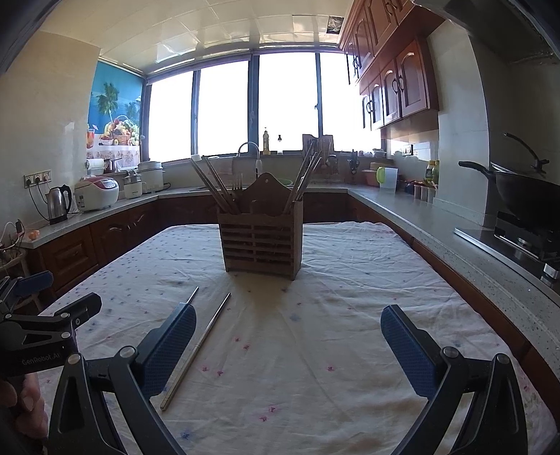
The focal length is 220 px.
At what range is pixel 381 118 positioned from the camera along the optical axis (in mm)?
1342

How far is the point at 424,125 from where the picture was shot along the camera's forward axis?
103.9cm

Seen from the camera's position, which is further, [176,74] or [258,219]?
[176,74]

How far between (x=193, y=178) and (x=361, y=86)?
5.908 ft

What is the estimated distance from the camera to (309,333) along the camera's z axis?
25.1 cm

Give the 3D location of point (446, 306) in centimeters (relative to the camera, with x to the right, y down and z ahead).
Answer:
(25.9, 11.9, 25.8)

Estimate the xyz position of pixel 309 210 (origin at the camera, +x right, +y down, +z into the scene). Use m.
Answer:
(0.198, -0.113, 1.494)

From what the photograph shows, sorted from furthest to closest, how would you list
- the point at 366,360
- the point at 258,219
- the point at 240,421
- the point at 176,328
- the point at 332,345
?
1. the point at 258,219
2. the point at 332,345
3. the point at 366,360
4. the point at 240,421
5. the point at 176,328

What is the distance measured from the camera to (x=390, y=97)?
3.742ft

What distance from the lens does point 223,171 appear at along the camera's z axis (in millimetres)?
2006

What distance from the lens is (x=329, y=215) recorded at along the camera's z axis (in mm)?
1489

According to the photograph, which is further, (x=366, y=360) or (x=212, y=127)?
(x=212, y=127)

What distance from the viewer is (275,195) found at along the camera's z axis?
16.76 inches

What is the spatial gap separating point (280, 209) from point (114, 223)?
122.8 centimetres

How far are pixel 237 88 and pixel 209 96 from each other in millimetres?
327

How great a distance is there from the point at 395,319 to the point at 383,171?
1.348 metres

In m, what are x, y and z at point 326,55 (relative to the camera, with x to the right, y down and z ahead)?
(0.464, -1.847, 1.801)

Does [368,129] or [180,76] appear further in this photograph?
[180,76]

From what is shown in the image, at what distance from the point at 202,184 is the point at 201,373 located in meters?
2.068

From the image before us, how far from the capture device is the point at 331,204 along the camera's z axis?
4.810ft

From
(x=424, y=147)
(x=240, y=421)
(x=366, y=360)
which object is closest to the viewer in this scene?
(x=240, y=421)

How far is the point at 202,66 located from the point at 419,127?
224.2cm

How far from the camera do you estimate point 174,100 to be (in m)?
2.044
